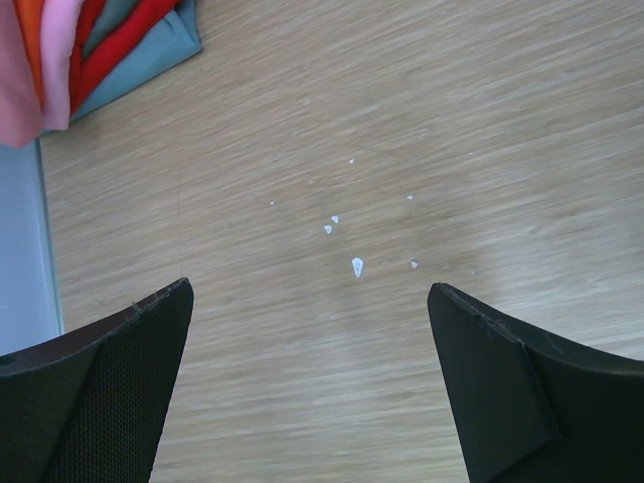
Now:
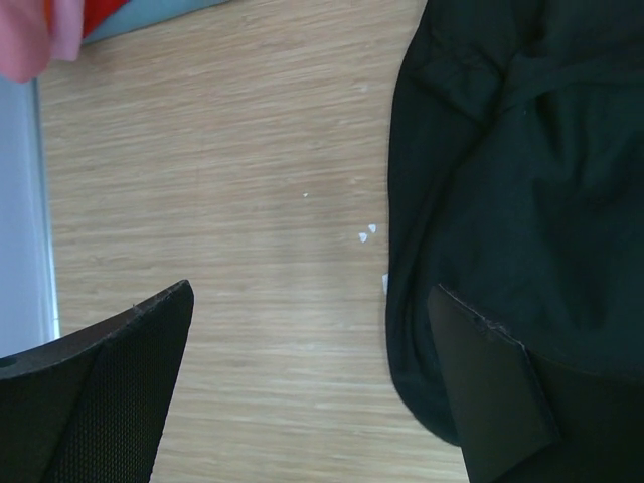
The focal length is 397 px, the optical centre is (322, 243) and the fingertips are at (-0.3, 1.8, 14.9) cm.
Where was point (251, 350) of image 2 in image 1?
[244, 359]
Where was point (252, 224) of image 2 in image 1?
[229, 240]
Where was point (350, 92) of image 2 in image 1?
[296, 107]
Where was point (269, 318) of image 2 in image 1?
[257, 324]
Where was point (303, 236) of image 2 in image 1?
[275, 240]
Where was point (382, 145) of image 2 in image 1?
[330, 145]
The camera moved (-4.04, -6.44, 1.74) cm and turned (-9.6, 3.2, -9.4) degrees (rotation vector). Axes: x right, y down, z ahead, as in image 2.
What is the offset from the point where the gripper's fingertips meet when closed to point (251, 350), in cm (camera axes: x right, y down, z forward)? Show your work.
Match in image 1: (244, 359)
Lens distortion: small
Without the rotation = (244, 359) rotated by (9.6, -3.2, 9.4) degrees = (211, 275)
Parallax in y = 275 − 350 = -75 px
Pixels from centre = 275 − 243 = 32 px
Depth = (focal length × move down − pixels from centre × move ahead) ÷ parallax = (397 × (-6.44) − 32 × 1.74) ÷ (-75) = (-2556.68 − 55.68) ÷ (-75) = -2612.36 ÷ (-75) = 34.8 cm
Right of the camera ≈ -6.4 cm
Down from the camera ≈ 9.5 cm
Offset = (right, down, depth) − fingertips = (-6.4, 9.5, 34.8) − (-0.3, 1.8, 14.9) = (-6.1, 7.7, 19.9) cm
Would the fingertips close on that exact spot? no
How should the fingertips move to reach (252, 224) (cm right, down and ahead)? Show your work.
Match in image 1: (229, 240)
Lens distortion: small
Without the rotation = (229, 240) rotated by (9.6, -3.2, 9.4) degrees = (211, 155)
Parallax in y = 155 − 224 = -69 px
Pixels from centre = 155 − 243 = -88 px
Depth = (focal length × move down − pixels from centre × move ahead) ÷ parallax = (397 × (-6.44) − (-88) × 1.74) ÷ (-69) = (-2556.68 − (-153.12)) ÷ (-69) = -2403.56 ÷ (-69) = 34.8 cm
Right of the camera = (x − centre x) × depth ÷ focal length = (252 − 322) × 34.8 ÷ 397 = -6.1 cm
Down from the camera = (y − centre y) × depth ÷ focal length = (224 − 243) × 34.8 ÷ 397 = -1.7 cm
Offset = (right, down, depth) − fingertips = (-6.1, -1.7, 34.8) − (-0.3, 1.8, 14.9) = (-5.8, -3.5, 19.9) cm
Would the fingertips close on that exact spot? no
